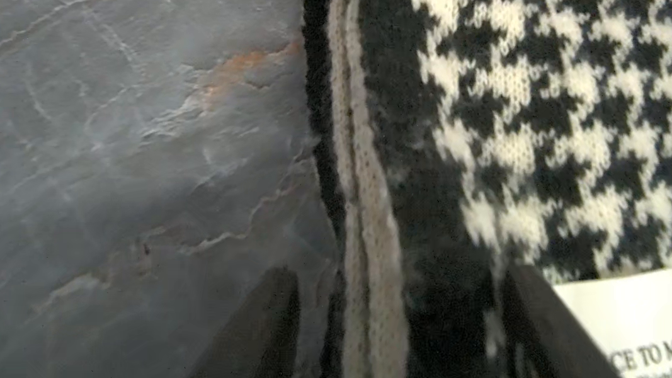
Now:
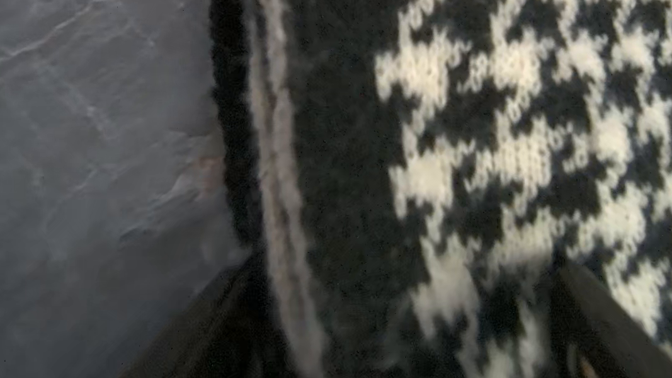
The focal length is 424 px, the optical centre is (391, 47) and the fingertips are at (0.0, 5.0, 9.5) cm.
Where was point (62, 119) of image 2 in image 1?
[102, 51]
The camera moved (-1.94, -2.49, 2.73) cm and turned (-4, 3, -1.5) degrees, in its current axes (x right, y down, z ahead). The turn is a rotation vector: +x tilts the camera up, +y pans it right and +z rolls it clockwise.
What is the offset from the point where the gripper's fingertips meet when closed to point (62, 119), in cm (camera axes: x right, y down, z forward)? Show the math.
Match in image 1: (102, 51)
Lens distortion: small
With the camera's turn undone = (102, 51) rotated by (4, -3, 1.5) degrees = (68, 13)
Shift in y = 13 - 119 = -106 px
Pixels from centre = 13 - 47 = -34 px
Depth = (focal length · move down - pixels from centre · move ahead) / shift = (424 · (-2.49) - (-34) · 2.73) / (-106) = (-1055.76 - (-92.82)) / (-106) = -962.94 / (-106) = 9.1 cm
Right of the camera = (x - centre x) · depth / focal length = (62 - 391) · 9.1 / 424 = -7.1 cm
Down from the camera = (y - centre y) · depth / focal length = (119 - 47) · 9.1 / 424 = 1.5 cm
From the fingertips = (right, down, depth) - fingertips = (-7.1, 1.5, 9.1) - (0.0, 5.0, 9.5) = (-7.1, -3.5, -0.4) cm
Between the fingers? no
